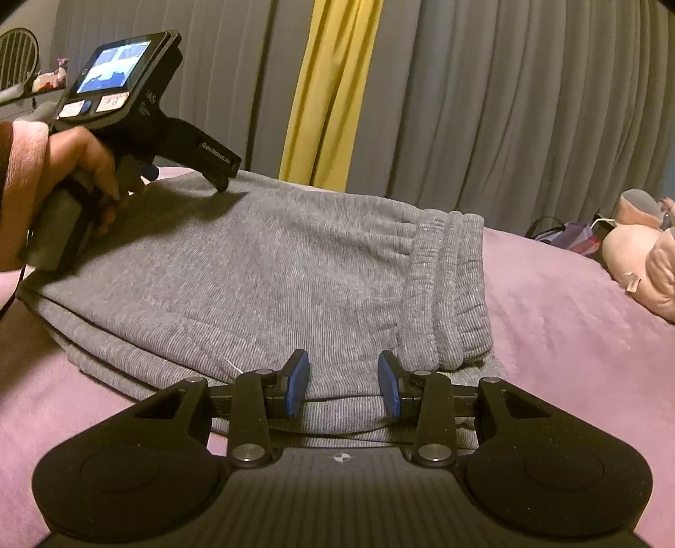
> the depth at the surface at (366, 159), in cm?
109.4cm, roughly.
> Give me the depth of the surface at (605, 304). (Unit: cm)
The depth is 31.2cm.
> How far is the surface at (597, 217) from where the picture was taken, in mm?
Its depth is about 1027mm.
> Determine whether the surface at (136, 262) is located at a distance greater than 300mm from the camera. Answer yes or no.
No.
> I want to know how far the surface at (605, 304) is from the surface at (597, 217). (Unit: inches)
Straight line: 43.6in.
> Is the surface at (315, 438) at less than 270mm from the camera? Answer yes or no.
Yes.
